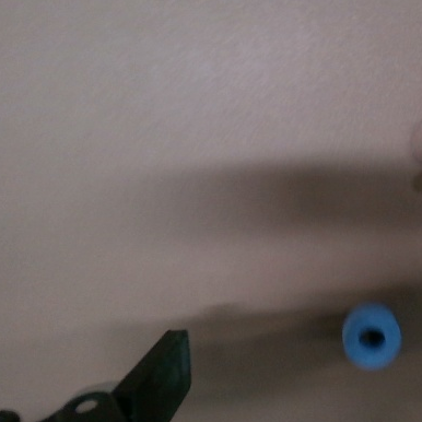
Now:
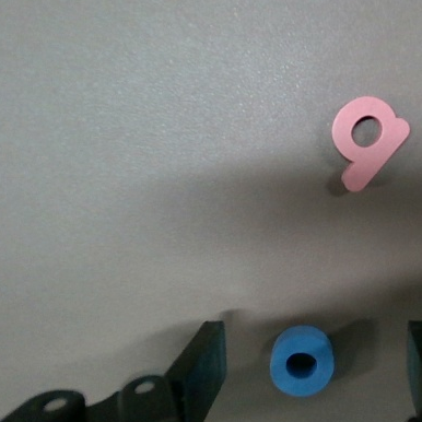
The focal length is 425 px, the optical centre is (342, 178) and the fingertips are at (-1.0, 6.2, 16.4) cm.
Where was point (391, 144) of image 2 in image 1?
out of view
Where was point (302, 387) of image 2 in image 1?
[371, 360]
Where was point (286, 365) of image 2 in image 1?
[358, 338]
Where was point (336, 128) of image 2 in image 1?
out of view
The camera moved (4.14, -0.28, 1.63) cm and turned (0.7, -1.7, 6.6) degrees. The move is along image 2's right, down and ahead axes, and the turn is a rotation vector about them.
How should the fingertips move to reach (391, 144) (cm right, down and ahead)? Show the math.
Match in image 1: out of view, so can't triangulate
Estimated depth ≈ 15.7 cm
Right of the camera = (x − centre x) × depth ÷ focal length = (391 − 342) × 15.7 ÷ 425 = 1.8 cm
Down from the camera = (y − centre y) × depth ÷ focal length = (144 − 178) × 15.7 ÷ 425 = -1.3 cm
From the fingertips = (right, down, depth) − fingertips = (1.8, -1.3, 15.7) − (-1.0, 6.2, 16.4) = (2.8, -7.5, -0.7) cm
Would the fingertips close on that exact spot? no
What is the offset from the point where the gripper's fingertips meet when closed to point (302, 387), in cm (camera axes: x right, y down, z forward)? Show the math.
Match in image 1: (371, 360)
Lens distortion: small
Corrected for the turn = (371, 360) rotated by (-0.7, 1.7, -6.6) degrees = (405, 361)
Shift in x = 405 − 302 = 103 px
Pixels from centre = 405 − 342 = 63 px
Depth = (focal length × move right − pixels from centre × move ahead) ÷ shift = (425 × 4.14 − 63 × 1.63) ÷ 103 = (1759.5 − 102.69) ÷ 103 = 1656.81 ÷ 103 = 16.1 cm
Right of the camera = (x − centre x) × depth ÷ focal length = (302 − 342) × 16.1 ÷ 425 = -1.5 cm
Down from the camera = (y − centre y) × depth ÷ focal length = (387 − 178) × 16.1 ÷ 425 = 7.9 cm
From the fingertips = (right, down, depth) − fingertips = (-1.5, 7.9, 16.1) − (-1.0, 6.2, 16.4) = (-0.5, 1.7, -0.3) cm
Would the fingertips close on that exact spot? maybe
